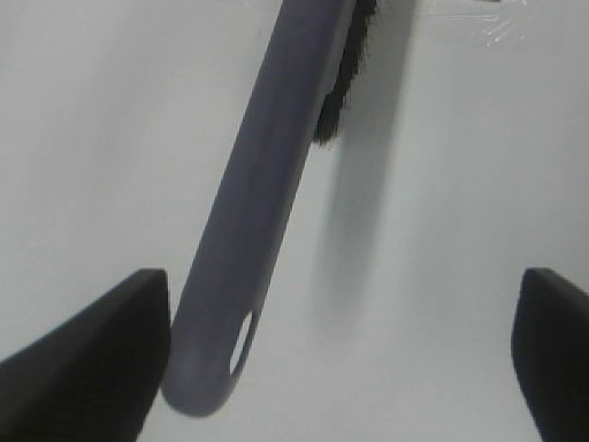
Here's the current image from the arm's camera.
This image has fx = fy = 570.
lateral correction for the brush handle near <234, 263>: 3.7 cm left.
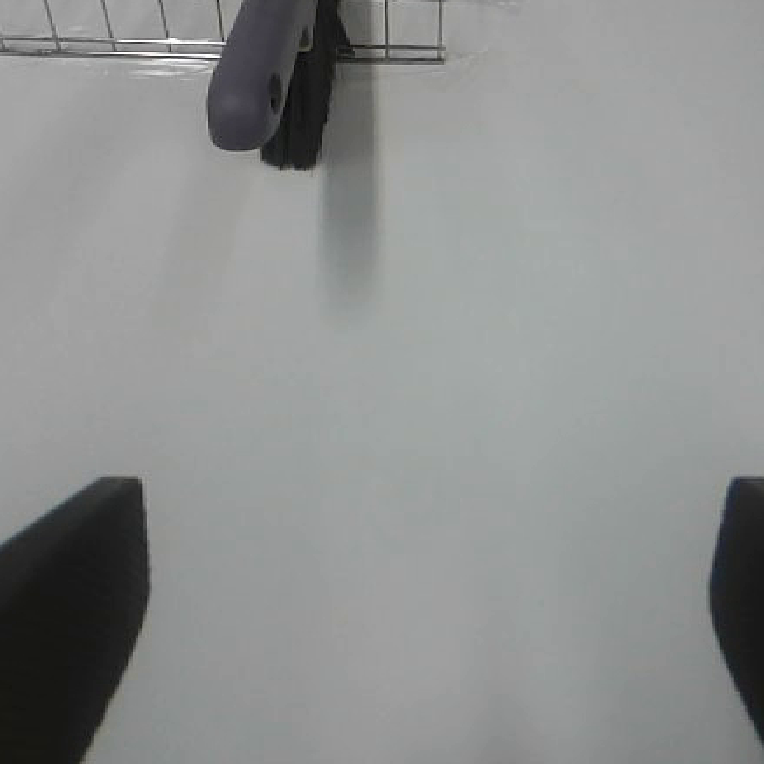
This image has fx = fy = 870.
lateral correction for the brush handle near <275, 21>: 6.5 cm left.
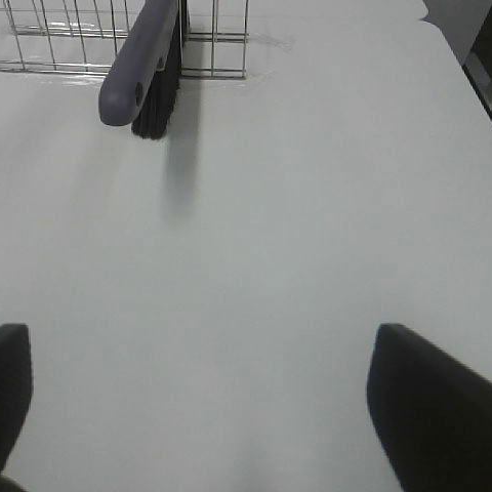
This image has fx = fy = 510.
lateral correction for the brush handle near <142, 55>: 3.8 cm left.
